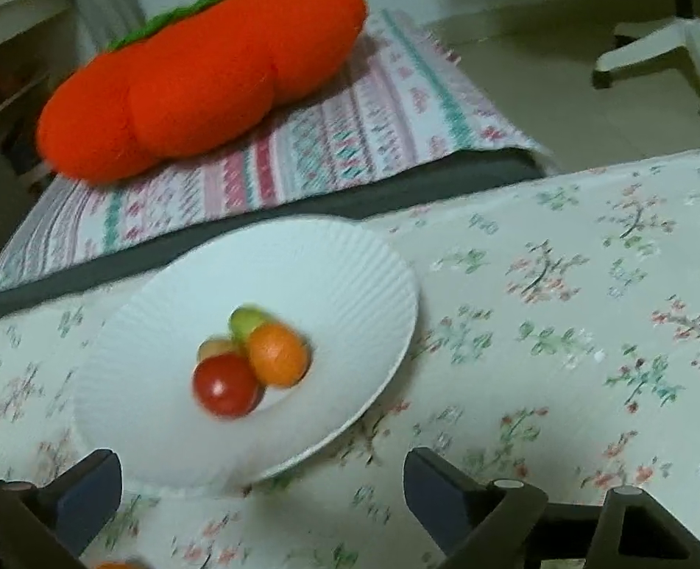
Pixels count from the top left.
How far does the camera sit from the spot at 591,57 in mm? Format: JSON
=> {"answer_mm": 1381}
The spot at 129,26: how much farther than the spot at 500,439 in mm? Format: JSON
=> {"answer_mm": 1371}
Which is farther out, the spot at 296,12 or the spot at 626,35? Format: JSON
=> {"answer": "spot at 626,35"}
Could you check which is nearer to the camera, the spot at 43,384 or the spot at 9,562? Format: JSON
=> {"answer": "spot at 9,562"}
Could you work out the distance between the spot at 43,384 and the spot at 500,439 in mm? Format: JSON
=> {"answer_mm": 339}
